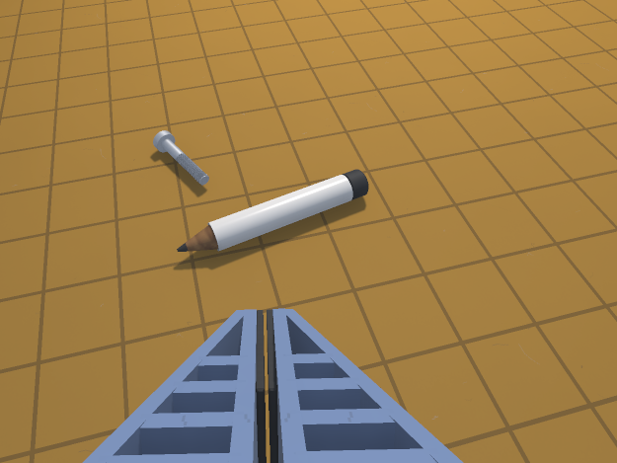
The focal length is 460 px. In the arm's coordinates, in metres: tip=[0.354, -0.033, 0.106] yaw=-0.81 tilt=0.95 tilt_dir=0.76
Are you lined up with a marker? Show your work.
Marker: pixel (278, 212)
Spot straight below the gripper: (269, 441)
Gap right in the image ≈ 0.008 m
Gap up in the image ≈ 0.094 m
Image right, in the arm's axes = (cos(yaw), sin(yaw)) = (cos(-0.81), sin(-0.81)) = (0.689, -0.724)
Image up, in the arm's axes = (-sin(yaw), cos(yaw)) = (0.724, 0.689)
Move = gap right × image right + gap up × image up = 0.008 × (0.689, -0.724) + 0.094 × (0.724, 0.689) = (0.074, 0.059) m
Goal = tip + move = (0.354, -0.033) + (0.074, 0.059) = (0.428, 0.026) m
Distance to move = √(0.074² + 0.059²) = 0.095 m
Lined up (within 0.02 m)? 0.095 ≥ 0.02, so no
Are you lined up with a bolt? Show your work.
Bolt: pixel (168, 146)
Spot straight below the gripper: (269, 441)
Gap right in the image ≈ -0.050 m
Gap up in the image ≈ 0.145 m
Image right, in the arm's axes = (cos(yaw), sin(yaw)) = (cos(-0.81), sin(-0.81)) = (0.689, -0.724)
Image up, in the arm's axes = (-sin(yaw), cos(yaw)) = (0.724, 0.689)
Move = gap right × image right + gap up × image up = -0.050 × (0.689, -0.724) + 0.145 × (0.724, 0.689) = (0.071, 0.136) m
Goal = tip + move = (0.354, -0.033) + (0.071, 0.136) = (0.425, 0.103) m
Distance to move = √(0.071² + 0.136²) = 0.153 m
Lined up (within 0.02 m)? 0.153 ≥ 0.02, so no
